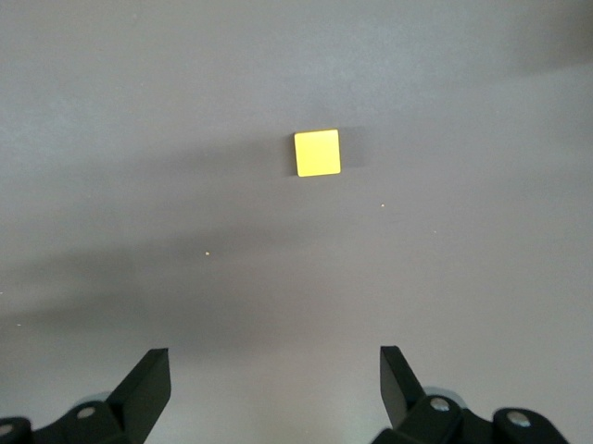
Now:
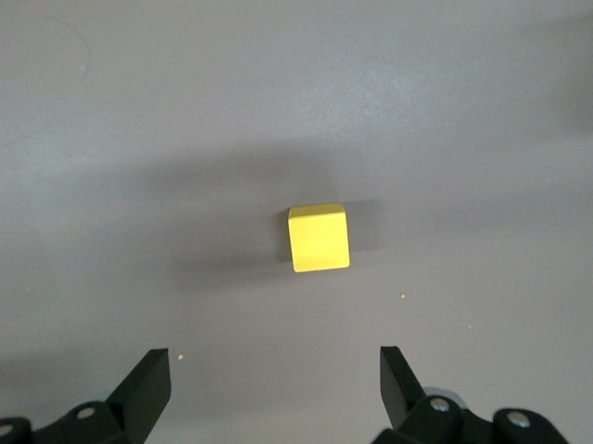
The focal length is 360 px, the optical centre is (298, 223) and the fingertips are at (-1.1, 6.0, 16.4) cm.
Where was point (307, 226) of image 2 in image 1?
[308, 139]
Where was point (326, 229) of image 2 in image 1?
[322, 142]
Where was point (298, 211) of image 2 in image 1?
[302, 131]
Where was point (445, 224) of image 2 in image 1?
[417, 146]
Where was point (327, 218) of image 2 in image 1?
[324, 133]
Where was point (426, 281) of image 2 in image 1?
[401, 193]
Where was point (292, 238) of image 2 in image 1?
[297, 148]
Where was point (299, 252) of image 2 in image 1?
[302, 159]
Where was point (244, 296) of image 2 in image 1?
[258, 202]
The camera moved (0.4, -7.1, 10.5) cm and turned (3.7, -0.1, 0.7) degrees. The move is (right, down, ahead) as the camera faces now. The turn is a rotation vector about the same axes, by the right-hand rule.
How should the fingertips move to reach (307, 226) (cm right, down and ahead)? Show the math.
In image 1: (308, 139)
Lens distortion: small
Without the rotation = (308, 139) rotated by (-3.7, 0.1, -0.7) degrees = (308, 163)
Parallax in y = 163 - 226 = -63 px
Pixels from centre = 163 - 223 = -60 px
Depth = (focal length * move down - pixels from centre * move ahead) / parallax = (360 * (-7.1) - (-60) * 10.5) / (-63) = (-2556 - (-630)) / (-63) = -1926 / (-63) = 30.6 cm
Right of the camera = (x - centre x) * depth / focal length = (307 - 298) * 30.6 / 360 = 0.8 cm
Down from the camera = (y - centre y) * depth / focal length = (226 - 223) * 30.6 / 360 = 0.3 cm
Offset = (right, down, depth) - fingertips = (0.8, 0.3, 30.6) - (-1.1, 6.0, 16.4) = (1.9, -5.7, 14.2) cm
Between the fingers? no
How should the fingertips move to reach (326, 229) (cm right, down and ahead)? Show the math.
In image 1: (322, 142)
Lens distortion: small
Without the rotation = (322, 142) rotated by (-3.7, 0.1, -0.7) degrees = (321, 166)
Parallax in y = 166 - 229 = -63 px
Pixels from centre = 166 - 223 = -57 px
Depth = (focal length * move down - pixels from centre * move ahead) / parallax = (360 * (-7.1) - (-57) * 10.5) / (-63) = (-2556 - (-598.5)) / (-63) = -1957.5 / (-63) = 31.1 cm
Right of the camera = (x - centre x) * depth / focal length = (326 - 298) * 31.1 / 360 = 2.4 cm
Down from the camera = (y - centre y) * depth / focal length = (229 - 223) * 31.1 / 360 = 0.5 cm
Offset = (right, down, depth) - fingertips = (2.4, 0.5, 31.1) - (-1.1, 6.0, 16.4) = (3.5, -5.5, 14.7) cm
Between the fingers? no
